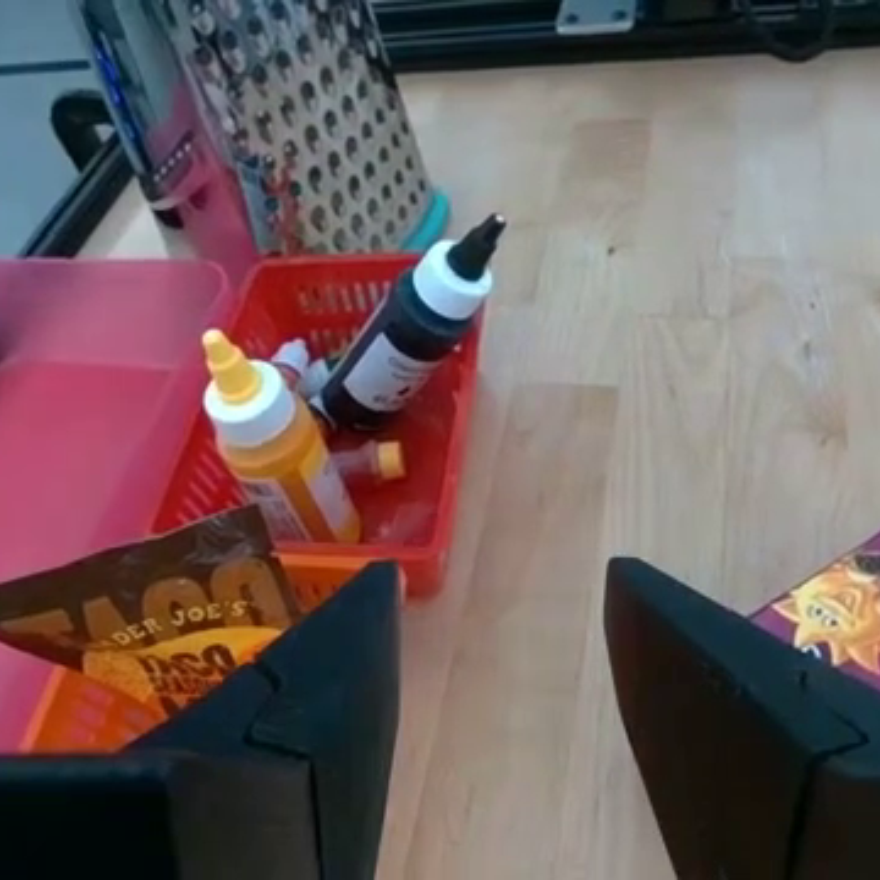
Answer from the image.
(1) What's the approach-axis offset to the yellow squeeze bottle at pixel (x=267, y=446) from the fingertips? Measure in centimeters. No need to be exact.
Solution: 15
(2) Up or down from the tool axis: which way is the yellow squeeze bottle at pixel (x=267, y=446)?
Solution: down
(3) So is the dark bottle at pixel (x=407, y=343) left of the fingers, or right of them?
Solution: left
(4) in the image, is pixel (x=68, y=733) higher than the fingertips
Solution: no
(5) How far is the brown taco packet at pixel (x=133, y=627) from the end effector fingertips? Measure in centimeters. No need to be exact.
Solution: 13
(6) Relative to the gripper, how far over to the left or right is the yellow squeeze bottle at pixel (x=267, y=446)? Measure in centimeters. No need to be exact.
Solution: 6 to the left
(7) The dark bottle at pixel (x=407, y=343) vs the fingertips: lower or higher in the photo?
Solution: higher
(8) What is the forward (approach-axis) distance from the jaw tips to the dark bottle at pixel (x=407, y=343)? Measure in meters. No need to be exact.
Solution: 0.20
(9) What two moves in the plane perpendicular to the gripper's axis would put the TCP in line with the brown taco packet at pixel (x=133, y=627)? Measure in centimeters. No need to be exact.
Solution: 9 to the left, 6 down
